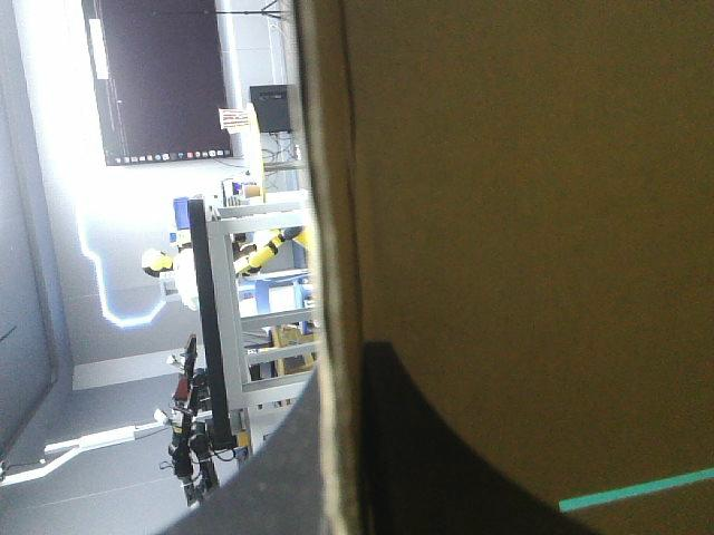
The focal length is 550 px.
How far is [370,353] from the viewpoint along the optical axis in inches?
4.33

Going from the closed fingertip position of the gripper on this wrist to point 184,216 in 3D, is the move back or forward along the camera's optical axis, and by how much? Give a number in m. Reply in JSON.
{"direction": "forward", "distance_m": 2.377}

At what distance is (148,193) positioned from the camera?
6575 millimetres

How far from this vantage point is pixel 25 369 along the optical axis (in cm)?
549.5

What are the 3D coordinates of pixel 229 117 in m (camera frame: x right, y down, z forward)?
(-0.945, -0.940, 4.237)

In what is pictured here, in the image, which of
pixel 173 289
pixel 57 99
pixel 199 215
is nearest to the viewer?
pixel 199 215

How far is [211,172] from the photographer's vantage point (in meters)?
6.721

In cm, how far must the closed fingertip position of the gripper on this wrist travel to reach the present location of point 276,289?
479.1

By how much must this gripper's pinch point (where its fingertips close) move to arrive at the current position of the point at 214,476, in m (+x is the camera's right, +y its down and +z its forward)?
(-0.504, 0.833, 1.907)

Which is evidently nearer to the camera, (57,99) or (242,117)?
(242,117)

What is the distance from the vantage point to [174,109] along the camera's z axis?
6.546m

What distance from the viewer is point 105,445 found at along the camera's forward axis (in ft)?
7.432

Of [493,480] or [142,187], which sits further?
[142,187]

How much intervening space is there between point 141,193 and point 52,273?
1330mm

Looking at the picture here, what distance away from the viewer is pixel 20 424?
16.995 ft

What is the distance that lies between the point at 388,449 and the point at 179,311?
281.03 inches

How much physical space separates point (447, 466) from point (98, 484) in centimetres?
492.3

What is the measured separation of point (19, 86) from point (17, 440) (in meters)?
3.741

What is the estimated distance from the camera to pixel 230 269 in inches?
73.43

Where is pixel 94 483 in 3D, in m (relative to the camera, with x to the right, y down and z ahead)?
(-1.965, 1.856, 4.243)

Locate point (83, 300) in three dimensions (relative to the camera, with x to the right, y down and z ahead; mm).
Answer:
(-3149, 708, 6504)

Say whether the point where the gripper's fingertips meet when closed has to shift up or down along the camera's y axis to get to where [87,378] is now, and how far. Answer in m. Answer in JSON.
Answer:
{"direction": "down", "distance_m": 1.558}

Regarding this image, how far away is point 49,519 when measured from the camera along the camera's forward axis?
3.878 meters

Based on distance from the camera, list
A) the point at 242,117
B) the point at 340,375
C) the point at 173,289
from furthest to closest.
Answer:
1. the point at 242,117
2. the point at 173,289
3. the point at 340,375

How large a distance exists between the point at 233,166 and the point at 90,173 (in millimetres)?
1599

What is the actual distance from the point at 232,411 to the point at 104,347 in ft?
17.870

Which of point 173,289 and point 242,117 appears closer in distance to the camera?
point 173,289
